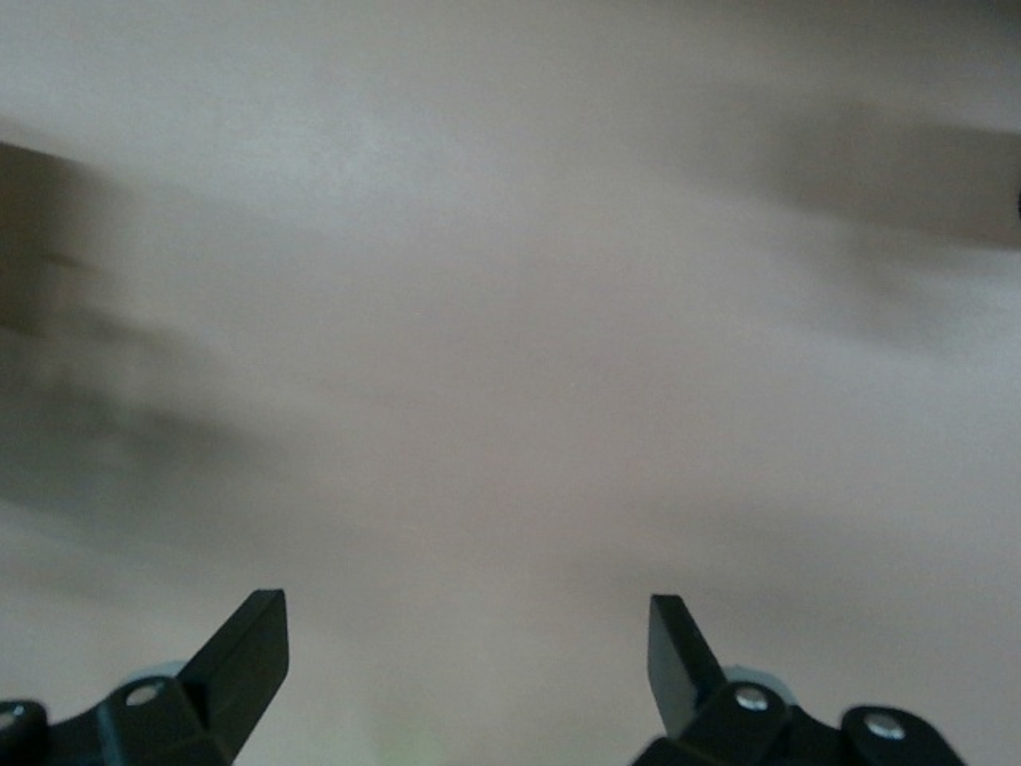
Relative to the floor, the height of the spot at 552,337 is 0.0 cm.
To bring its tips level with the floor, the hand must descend 43.1 cm.
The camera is 58.4 cm above the floor.
